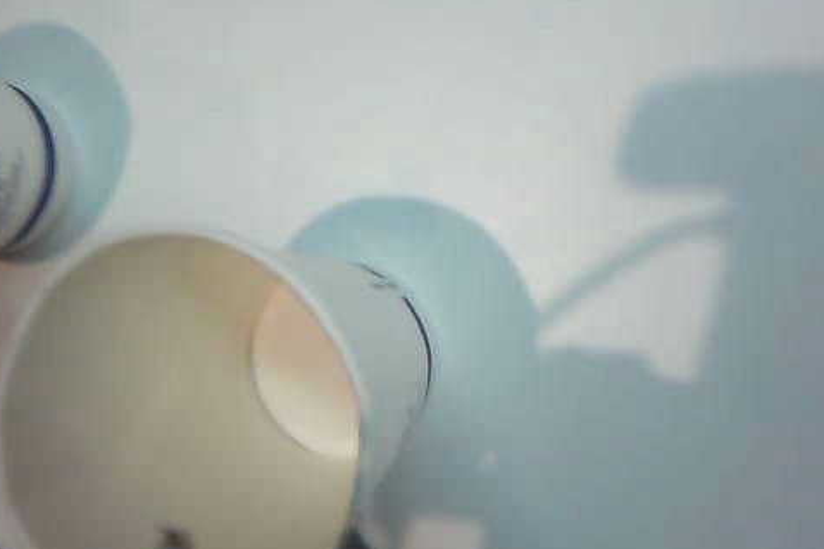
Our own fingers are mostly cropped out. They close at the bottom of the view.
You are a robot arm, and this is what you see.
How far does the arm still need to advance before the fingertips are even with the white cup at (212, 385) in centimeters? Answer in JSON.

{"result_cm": 8.8}

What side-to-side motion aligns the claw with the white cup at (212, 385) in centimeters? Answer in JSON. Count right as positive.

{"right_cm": -2.6}

